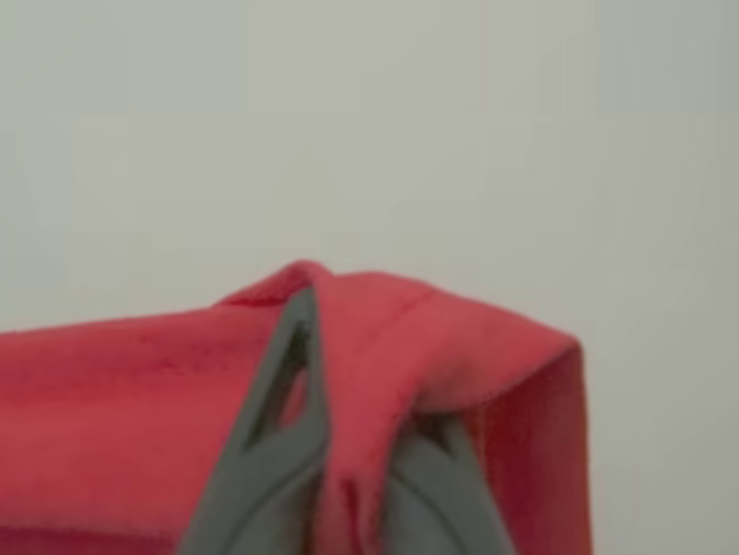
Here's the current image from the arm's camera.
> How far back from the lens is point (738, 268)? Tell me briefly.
From where the picture was taken, point (738, 268) is about 39.2 cm away.
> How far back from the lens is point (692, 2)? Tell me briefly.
From where the picture was taken, point (692, 2) is about 38.5 cm away.
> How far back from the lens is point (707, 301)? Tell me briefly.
From where the picture was taken, point (707, 301) is about 39.7 cm away.
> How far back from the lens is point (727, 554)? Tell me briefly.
From where the picture was taken, point (727, 554) is about 40.7 cm away.
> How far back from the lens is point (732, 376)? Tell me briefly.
From where the picture was taken, point (732, 376) is about 39.8 cm away.
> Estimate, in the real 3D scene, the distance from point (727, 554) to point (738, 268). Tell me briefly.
The estimated distance from point (738, 268) to point (727, 554) is 12.7 cm.
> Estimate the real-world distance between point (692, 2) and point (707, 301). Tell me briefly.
The estimated distance from point (707, 301) to point (692, 2) is 13.3 cm.
